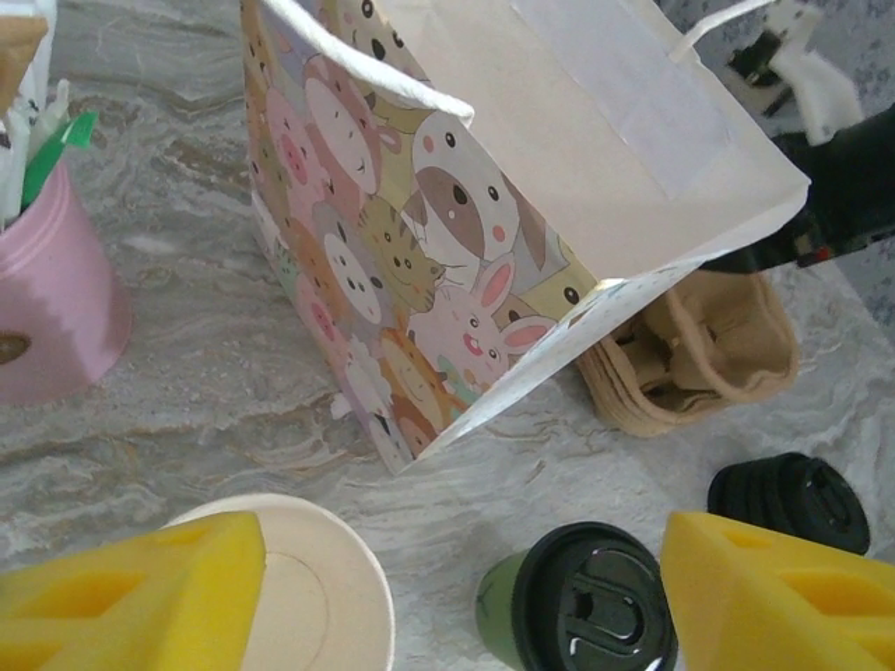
How much does the wrist need to advance for the fingertips to be even with the round black lid at (595, 619)? Use a full sentence.
In the gripper's forward direction, the gap from the tips to the round black lid at (595, 619) measures 4 inches.
The gripper must shift which way to line up with the round black lid at (595, 619), left or right? Use a full sentence.
Relative to the gripper, the round black lid at (595, 619) is on the right.
